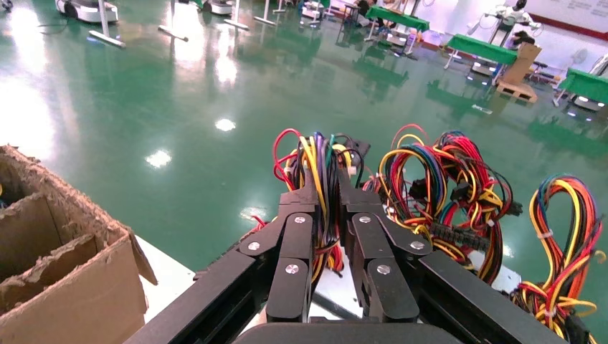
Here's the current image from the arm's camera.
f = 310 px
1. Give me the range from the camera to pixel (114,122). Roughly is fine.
Depth: 212 centimetres.
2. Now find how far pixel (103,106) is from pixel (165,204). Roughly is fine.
The distance is about 118 centimetres.
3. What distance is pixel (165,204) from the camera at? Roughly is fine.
It's 162 centimetres away.
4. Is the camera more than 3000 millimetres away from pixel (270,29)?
yes
